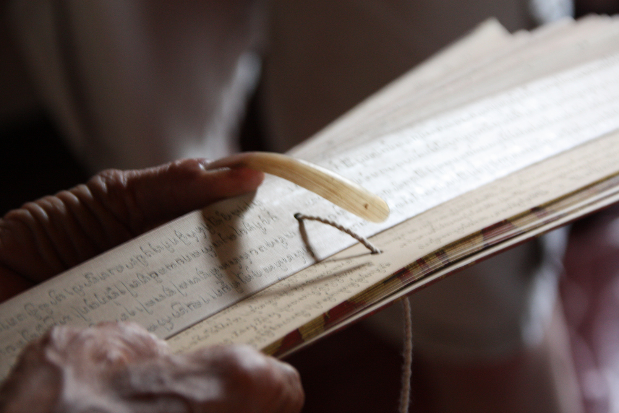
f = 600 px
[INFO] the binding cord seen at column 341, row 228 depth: 0.213 m
